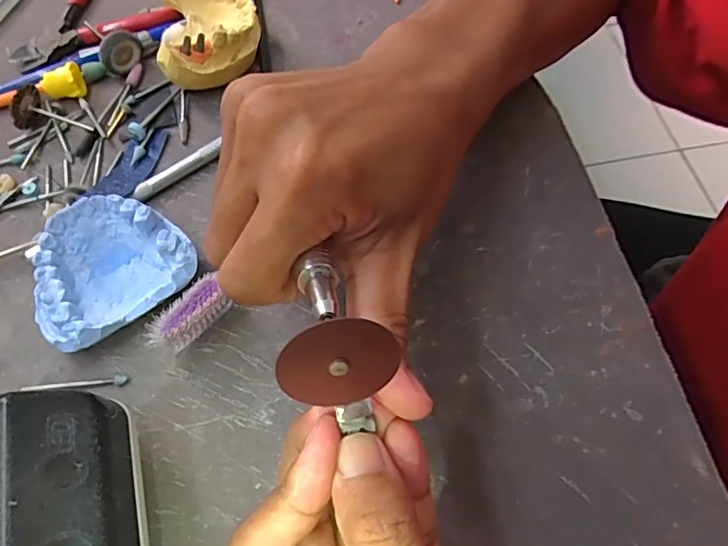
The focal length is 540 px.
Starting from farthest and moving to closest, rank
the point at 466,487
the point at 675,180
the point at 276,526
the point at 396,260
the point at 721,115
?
1. the point at 675,180
2. the point at 721,115
3. the point at 466,487
4. the point at 396,260
5. the point at 276,526

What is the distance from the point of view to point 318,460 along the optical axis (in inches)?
5.83

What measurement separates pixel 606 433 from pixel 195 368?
167 mm

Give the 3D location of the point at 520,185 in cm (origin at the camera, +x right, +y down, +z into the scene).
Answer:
(7.4, -4.3, 27.1)

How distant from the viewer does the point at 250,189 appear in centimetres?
16.7

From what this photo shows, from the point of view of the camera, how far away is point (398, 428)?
0.525ft

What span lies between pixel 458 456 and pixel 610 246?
119 mm

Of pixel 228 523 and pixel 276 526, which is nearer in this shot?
pixel 276 526

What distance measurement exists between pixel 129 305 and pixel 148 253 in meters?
0.025

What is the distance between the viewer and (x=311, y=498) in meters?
0.147

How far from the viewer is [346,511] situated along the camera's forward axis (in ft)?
0.472

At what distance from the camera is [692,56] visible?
0.327m

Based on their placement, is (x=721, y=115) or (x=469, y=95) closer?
(x=469, y=95)

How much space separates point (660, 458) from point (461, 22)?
0.191 meters

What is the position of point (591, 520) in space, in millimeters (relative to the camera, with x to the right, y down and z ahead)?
(81, 90, 210)

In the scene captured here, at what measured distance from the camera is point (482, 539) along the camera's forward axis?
0.205m

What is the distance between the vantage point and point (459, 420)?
222 millimetres

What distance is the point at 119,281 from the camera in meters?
0.230

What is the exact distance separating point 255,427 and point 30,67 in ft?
0.810

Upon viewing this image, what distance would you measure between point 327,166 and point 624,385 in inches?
6.23

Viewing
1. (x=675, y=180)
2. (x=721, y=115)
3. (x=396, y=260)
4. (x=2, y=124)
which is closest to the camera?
(x=396, y=260)

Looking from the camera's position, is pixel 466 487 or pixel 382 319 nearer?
pixel 382 319

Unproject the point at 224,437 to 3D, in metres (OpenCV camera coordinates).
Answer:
(-0.057, 0.067, 0.213)
